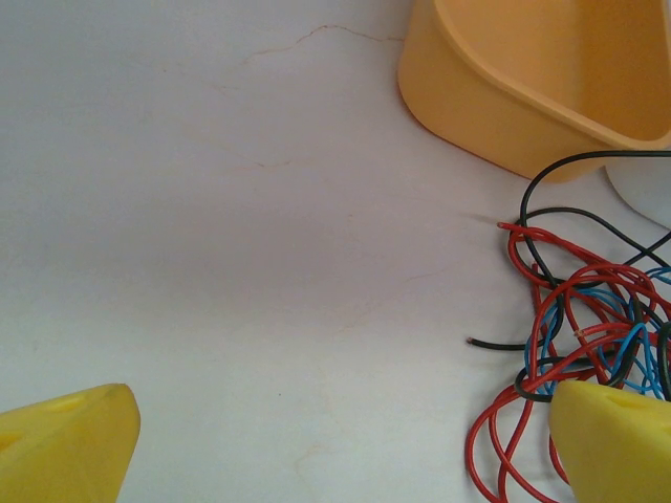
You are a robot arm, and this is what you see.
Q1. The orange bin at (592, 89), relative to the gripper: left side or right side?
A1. Right, judging by the image.

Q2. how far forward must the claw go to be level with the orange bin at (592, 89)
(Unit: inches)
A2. That'd be 9.9 in.

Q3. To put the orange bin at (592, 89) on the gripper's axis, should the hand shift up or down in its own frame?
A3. Go up.

